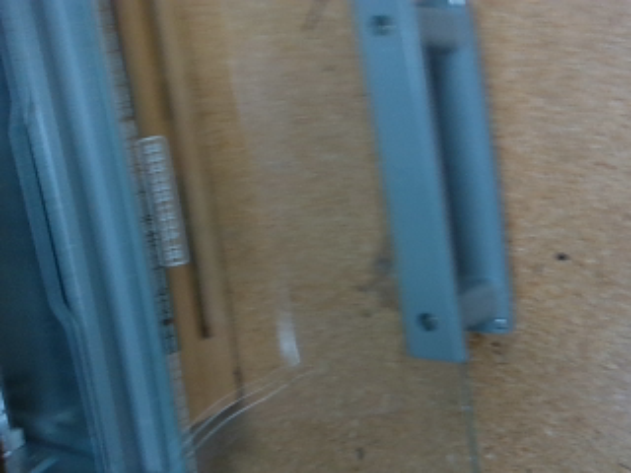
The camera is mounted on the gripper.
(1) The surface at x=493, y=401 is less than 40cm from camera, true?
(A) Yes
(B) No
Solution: (A) Yes
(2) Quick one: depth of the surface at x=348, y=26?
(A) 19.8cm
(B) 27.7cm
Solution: (B) 27.7cm
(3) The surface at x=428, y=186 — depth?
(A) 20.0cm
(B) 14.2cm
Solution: (A) 20.0cm
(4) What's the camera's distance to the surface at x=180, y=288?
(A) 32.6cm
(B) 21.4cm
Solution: (A) 32.6cm
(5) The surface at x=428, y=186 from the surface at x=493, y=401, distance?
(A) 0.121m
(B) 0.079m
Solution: (A) 0.121m
